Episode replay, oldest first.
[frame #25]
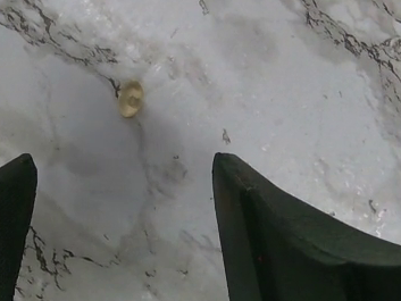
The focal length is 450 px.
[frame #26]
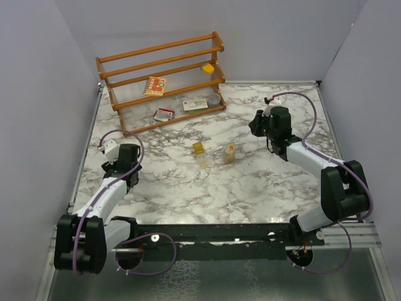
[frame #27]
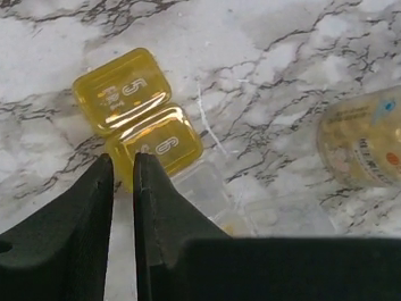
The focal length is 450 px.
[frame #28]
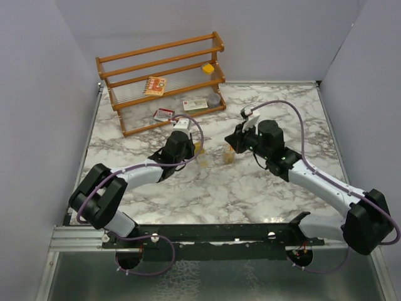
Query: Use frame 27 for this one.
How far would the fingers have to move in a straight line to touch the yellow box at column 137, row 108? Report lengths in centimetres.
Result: ~5.3cm
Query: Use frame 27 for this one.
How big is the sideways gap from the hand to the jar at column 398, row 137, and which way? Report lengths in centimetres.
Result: 11.8cm right
